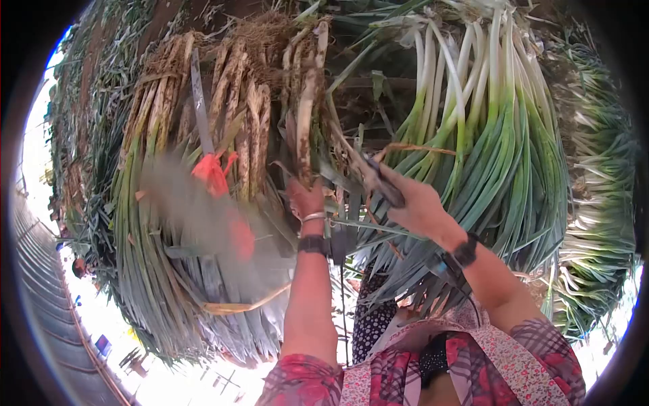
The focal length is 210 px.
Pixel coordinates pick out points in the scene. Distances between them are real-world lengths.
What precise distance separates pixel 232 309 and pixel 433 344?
16.61 inches

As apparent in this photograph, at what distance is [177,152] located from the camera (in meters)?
0.36

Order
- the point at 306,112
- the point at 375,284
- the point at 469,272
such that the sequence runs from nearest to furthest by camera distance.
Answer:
the point at 469,272 → the point at 306,112 → the point at 375,284

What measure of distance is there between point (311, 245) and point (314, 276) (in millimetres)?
63

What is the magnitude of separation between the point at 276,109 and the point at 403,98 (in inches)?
19.10

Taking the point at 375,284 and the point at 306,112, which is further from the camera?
the point at 375,284

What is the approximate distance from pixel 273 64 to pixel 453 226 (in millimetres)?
595

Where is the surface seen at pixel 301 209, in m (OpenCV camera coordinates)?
(-0.063, 0.001, 0.431)

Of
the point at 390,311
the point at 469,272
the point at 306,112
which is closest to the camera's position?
the point at 469,272

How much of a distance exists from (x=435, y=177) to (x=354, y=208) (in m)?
0.26

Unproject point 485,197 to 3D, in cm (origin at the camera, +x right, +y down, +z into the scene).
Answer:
(32.7, -2.4, 35.6)

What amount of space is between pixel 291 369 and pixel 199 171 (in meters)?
0.34

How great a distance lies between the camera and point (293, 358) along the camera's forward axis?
0.698ft

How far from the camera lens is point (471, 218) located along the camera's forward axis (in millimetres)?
380

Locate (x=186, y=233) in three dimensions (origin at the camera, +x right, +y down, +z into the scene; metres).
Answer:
(-0.305, 0.050, 0.359)

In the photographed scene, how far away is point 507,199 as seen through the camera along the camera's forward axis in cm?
36.0

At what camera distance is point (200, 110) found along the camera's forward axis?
317 mm

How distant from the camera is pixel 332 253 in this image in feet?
1.32

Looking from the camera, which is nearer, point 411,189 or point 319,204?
point 411,189

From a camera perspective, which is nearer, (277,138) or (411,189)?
(411,189)

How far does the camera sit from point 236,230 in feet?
1.29

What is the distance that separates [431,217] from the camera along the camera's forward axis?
0.29m

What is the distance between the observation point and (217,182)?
0.33m
